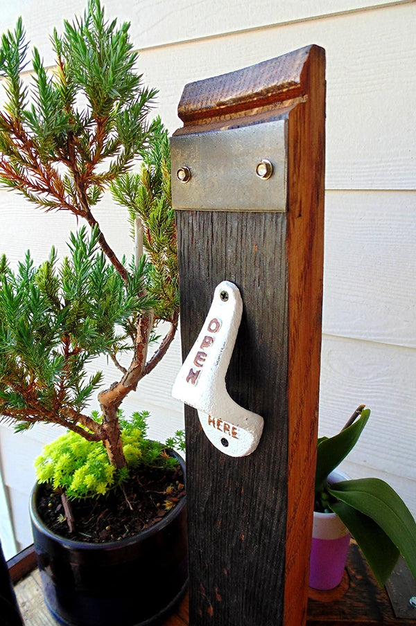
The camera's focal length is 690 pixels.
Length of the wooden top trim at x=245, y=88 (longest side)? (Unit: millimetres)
91 mm
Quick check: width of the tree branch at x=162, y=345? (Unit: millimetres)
7 mm
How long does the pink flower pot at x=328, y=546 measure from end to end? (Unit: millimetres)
95 mm
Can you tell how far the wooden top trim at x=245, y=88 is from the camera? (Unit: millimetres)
407 mm
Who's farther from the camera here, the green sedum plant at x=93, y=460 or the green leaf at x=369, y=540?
The green sedum plant
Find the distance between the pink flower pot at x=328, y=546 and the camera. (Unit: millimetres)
554 mm
